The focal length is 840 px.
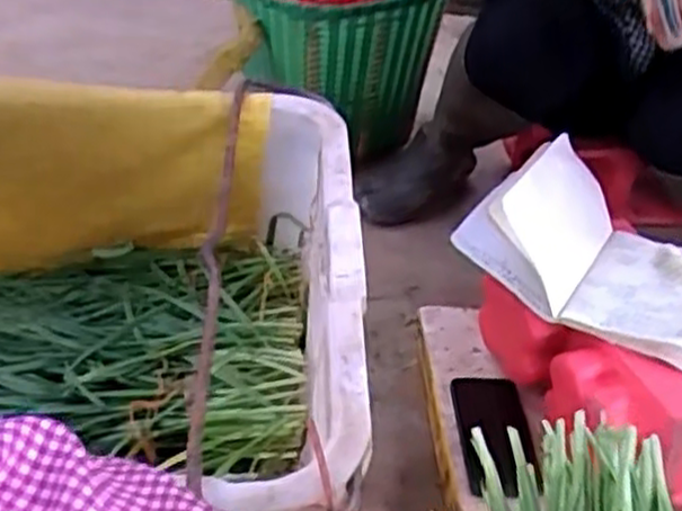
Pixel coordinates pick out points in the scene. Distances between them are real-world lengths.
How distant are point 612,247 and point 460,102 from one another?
12.94 inches

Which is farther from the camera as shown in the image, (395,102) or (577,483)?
(395,102)

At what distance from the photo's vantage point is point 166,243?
88.2 cm

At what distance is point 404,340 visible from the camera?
3.566 feet

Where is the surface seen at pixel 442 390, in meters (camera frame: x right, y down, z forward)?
(0.116, 0.154, 0.956)

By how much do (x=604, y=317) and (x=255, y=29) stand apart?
2.156ft

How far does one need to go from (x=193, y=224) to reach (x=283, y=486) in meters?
0.45

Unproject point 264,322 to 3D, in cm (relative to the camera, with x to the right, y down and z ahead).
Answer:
(-7.2, 6.3, 80.0)

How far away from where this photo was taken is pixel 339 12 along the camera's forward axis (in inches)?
45.82

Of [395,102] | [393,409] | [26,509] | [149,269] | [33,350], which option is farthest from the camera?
[395,102]

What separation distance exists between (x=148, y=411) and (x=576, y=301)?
17.00 inches

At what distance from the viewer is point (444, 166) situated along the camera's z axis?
1.29m

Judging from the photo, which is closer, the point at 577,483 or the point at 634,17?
the point at 577,483

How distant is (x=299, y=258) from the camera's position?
0.87m

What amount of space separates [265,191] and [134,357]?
20.8cm

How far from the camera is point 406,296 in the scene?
1160 millimetres

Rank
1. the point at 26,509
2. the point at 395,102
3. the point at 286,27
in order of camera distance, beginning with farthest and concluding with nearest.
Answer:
the point at 395,102 > the point at 286,27 > the point at 26,509

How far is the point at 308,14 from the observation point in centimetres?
115.2

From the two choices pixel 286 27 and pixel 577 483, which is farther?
pixel 286 27

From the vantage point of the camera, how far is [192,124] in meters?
0.81

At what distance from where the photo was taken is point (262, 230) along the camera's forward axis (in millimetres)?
869

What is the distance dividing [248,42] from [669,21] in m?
0.61

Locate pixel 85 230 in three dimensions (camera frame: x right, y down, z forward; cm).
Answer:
(-25.8, -2.6, 86.3)
